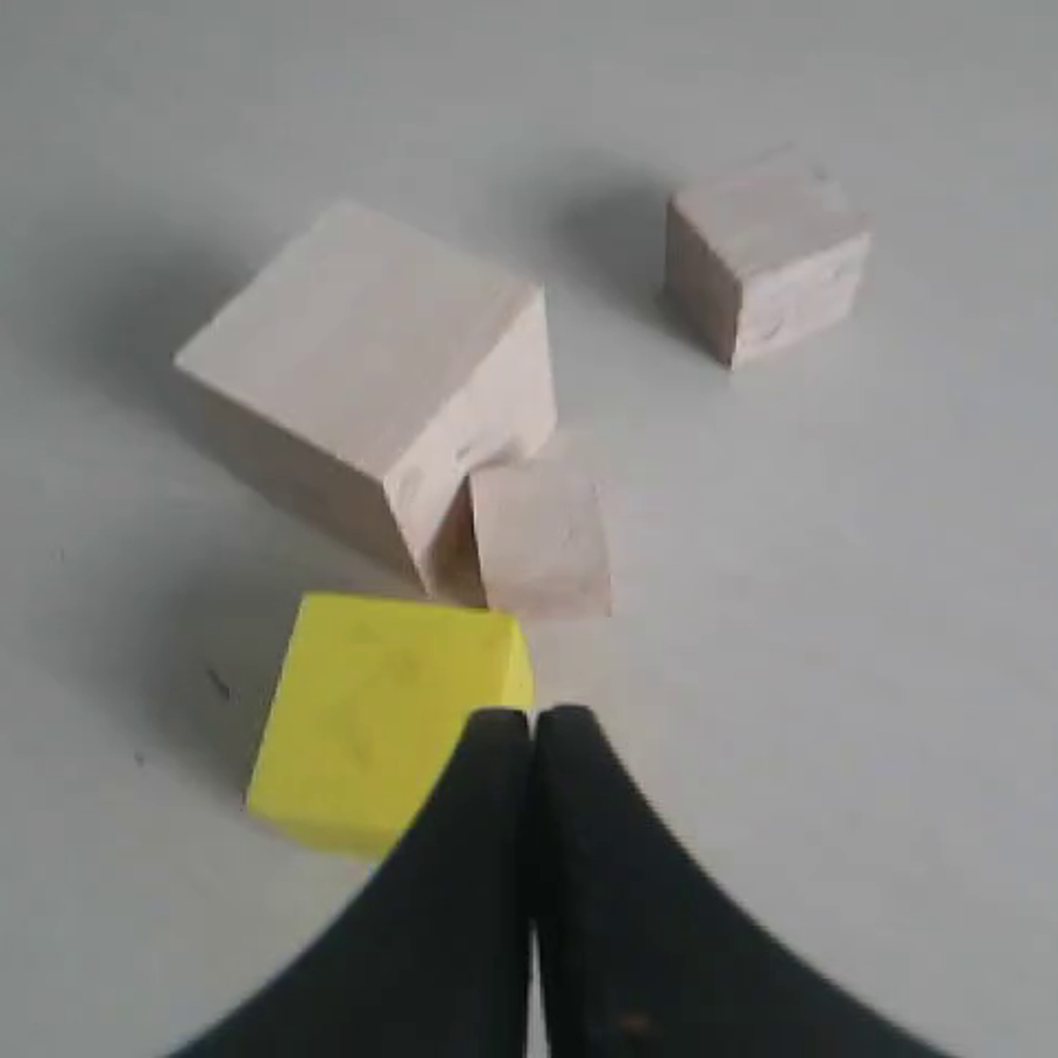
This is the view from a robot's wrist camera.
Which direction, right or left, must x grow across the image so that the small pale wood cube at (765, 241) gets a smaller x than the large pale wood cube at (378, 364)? Left
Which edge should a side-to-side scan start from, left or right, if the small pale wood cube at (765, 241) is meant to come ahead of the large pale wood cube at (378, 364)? Right
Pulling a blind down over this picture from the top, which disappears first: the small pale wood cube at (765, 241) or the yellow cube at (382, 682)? The small pale wood cube
